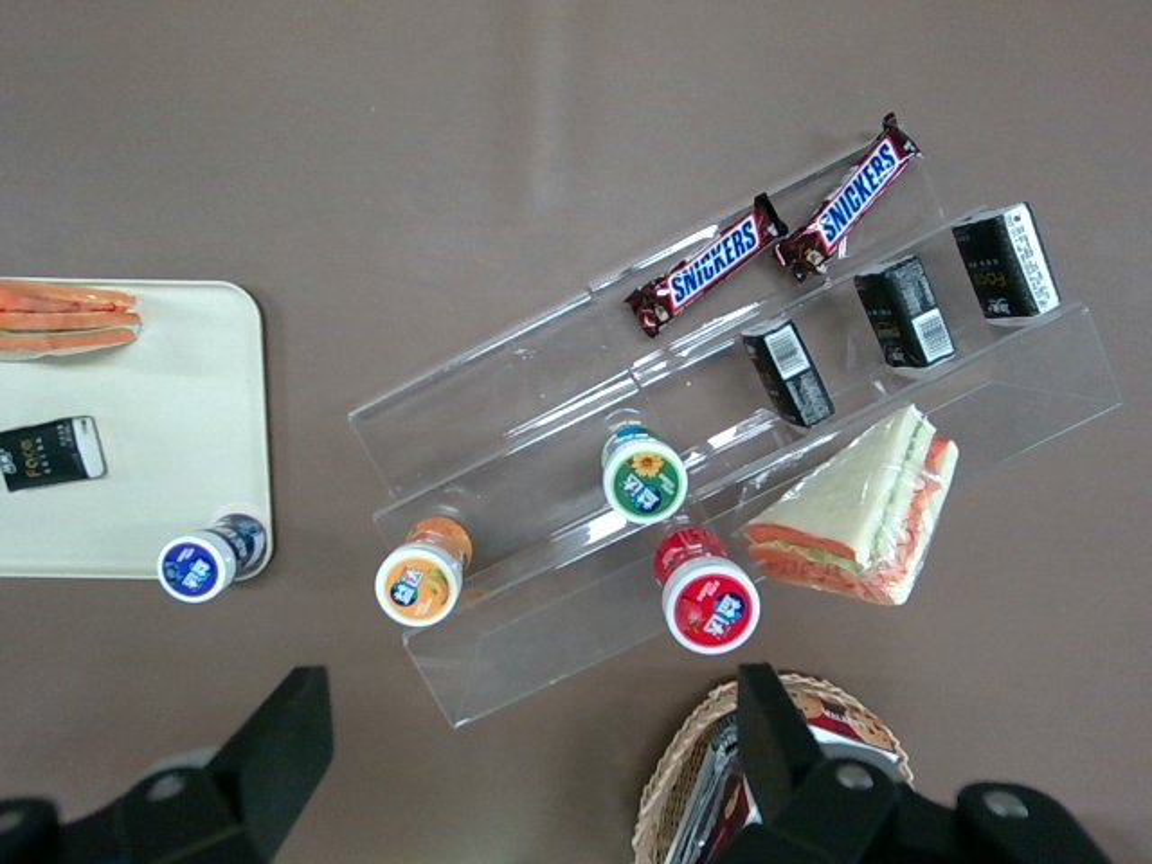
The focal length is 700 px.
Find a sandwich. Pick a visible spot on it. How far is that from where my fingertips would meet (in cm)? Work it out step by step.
Where the fingertips would meet: pixel (540, 671), depth: about 15.5 cm
Sandwich: pixel (850, 530), depth: about 38.1 cm
Ahead = object depth - fingertip depth = 38.1 - 15.5 = 22.6 cm
Right of the fingertips: about 15.7 cm
Down from the fingertips: about 0.0 cm
Total distance = sqrt(ahead^2 + right^2 + down^2) = sqrt(22.6^2 + 15.7^2 + 0.0^2) = 27.5 cm
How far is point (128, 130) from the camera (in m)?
0.577
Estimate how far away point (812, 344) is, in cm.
59.6
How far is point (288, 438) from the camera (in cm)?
61.7
